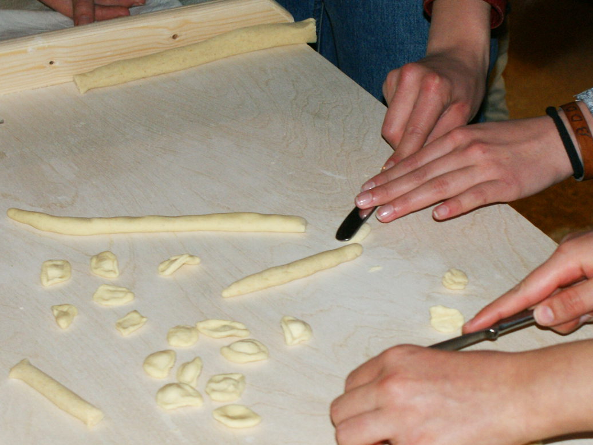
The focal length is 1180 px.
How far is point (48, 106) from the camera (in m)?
1.003
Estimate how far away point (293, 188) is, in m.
0.910
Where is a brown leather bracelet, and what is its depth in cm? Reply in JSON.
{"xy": [582, 139], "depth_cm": 92.2}
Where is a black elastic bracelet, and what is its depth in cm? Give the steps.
Pixel: (566, 142)
Opposite edges: (550, 106), (582, 178)
Span in the image = √((582 − 550)² + (178 − 106)²) = 79 px
Actual span ≈ 6.2 cm
Depth = focal length × actual span / span in the image = 1180 × 6.2 / 79 = 92.6 cm
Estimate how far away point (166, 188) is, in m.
0.907
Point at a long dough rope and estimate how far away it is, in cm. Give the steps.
Pixel: (159, 223)
Opposite edges: (7, 216), (304, 223)
Span in the image = √((304 − 7)² + (223 − 216)²) = 297 px
Actual span ≈ 21.6 cm
Depth = focal length × actual span / span in the image = 1180 × 21.6 / 297 = 85.8 cm
